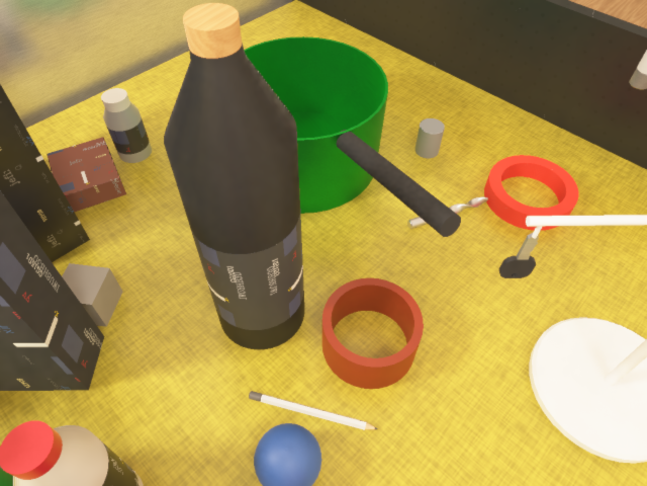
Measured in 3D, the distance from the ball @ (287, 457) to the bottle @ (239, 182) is 0.210 m.
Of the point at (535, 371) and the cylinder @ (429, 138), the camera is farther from the cylinder @ (429, 138).
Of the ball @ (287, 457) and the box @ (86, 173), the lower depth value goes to the ball.
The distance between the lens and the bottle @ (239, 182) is 0.309 m.
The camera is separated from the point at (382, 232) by 0.580 m.
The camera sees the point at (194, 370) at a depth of 0.473 m.
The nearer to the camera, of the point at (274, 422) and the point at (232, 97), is the point at (232, 97).
